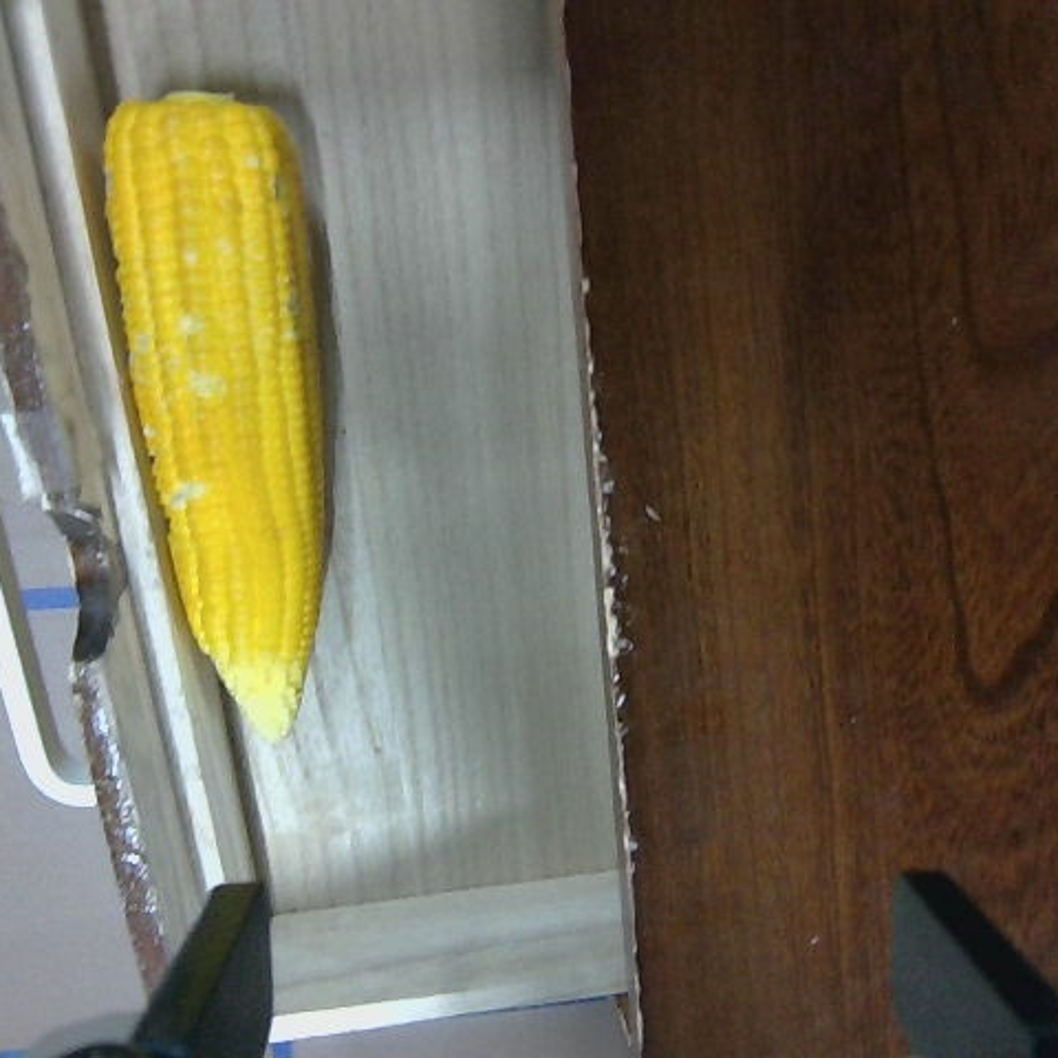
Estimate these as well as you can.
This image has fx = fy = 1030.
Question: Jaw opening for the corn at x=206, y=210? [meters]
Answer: Approximately 0.04 meters.

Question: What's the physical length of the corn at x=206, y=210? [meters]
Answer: It comes to about 0.18 meters.

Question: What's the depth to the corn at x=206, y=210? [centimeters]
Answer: Looks like 24 centimeters.

